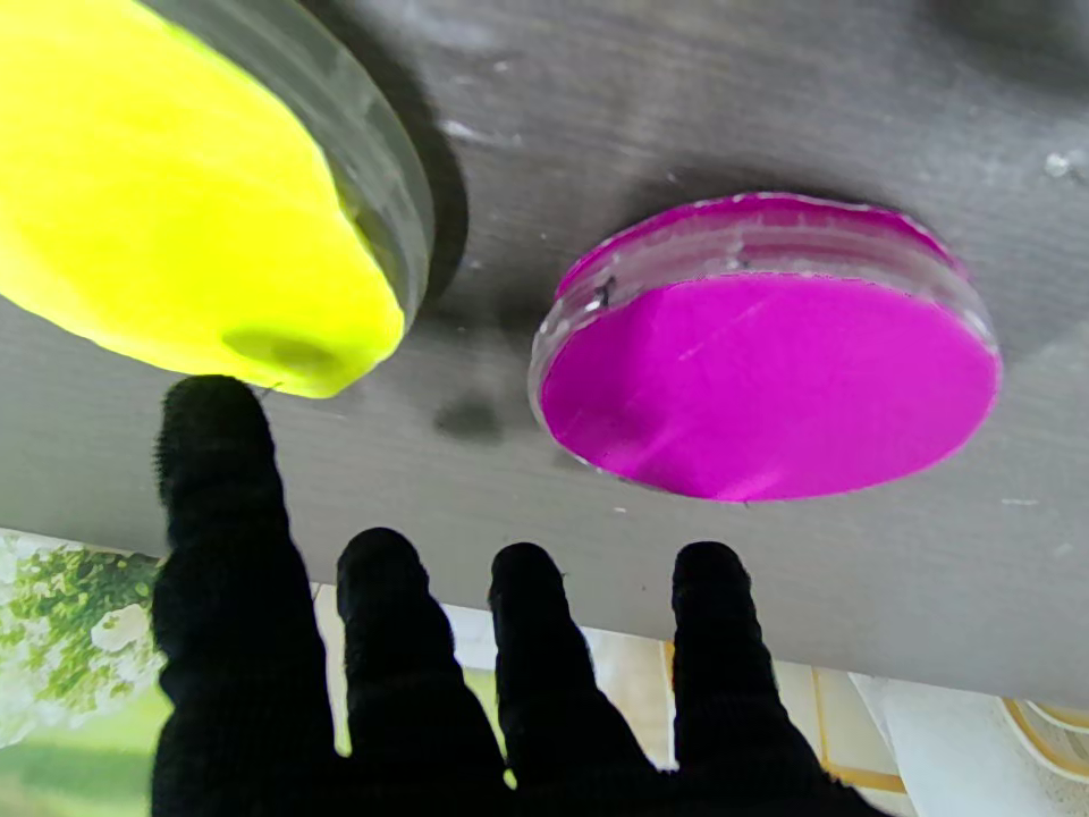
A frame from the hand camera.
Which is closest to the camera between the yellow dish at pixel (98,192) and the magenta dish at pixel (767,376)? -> yellow dish
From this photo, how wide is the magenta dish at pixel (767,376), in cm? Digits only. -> 7.7
